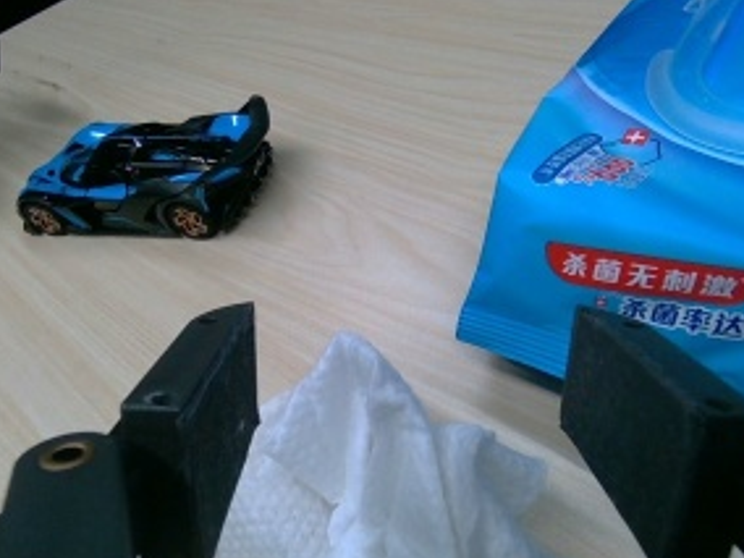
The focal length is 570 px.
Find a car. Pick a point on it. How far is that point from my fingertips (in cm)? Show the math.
Where the fingertips would meet: pixel (400, 334), depth ~ 11.2 cm
Car: pixel (150, 176), depth ~ 26.6 cm
Ahead = object depth - fingertip depth = 26.6 - 11.2 = 15.4 cm
Right of the fingertips ~ -10.4 cm
Down from the fingertips ~ -6.4 cm
Total distance = sqrt(ahead**2 + right**2 + down**2) = sqrt(15.4**2 + (-10.4)**2 + (-6.4)**2) = 19.7 cm
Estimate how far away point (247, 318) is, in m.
0.092
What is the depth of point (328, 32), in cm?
38.5
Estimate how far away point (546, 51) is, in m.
0.307
